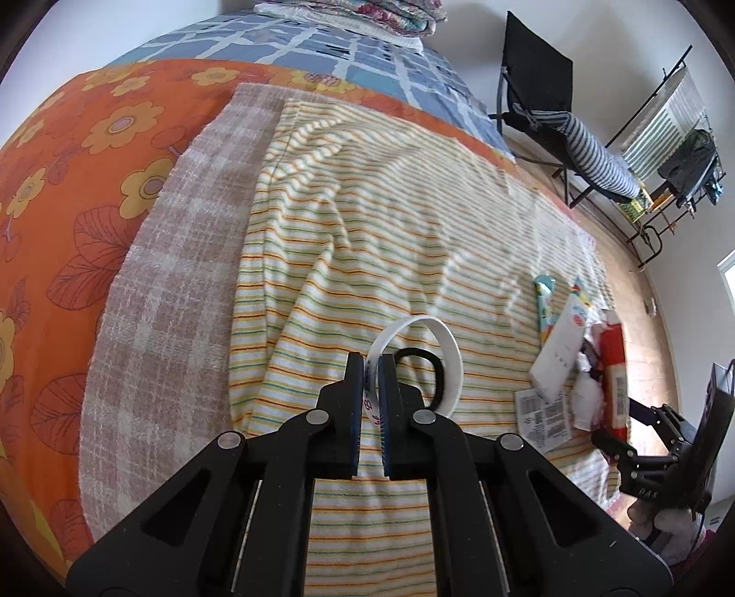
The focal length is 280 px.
From where this photo was taken, how far away is point (602,377) in cm? Roughly is fine.
roughly 19cm

is there a brown checked towel here
Write 1 for yes and 0 for no.
1

How far would I have to move to get from point (216,313) to the black folding chair at (537,87) in a straight line in cm? Roughly is fine. Not visible? Then just say 'NOT_FOUND'.
roughly 160cm

Do you see a striped towel anywhere? Write 1 for yes and 0 for no.
1

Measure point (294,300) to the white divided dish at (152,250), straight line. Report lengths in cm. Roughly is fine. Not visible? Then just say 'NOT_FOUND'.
NOT_FOUND

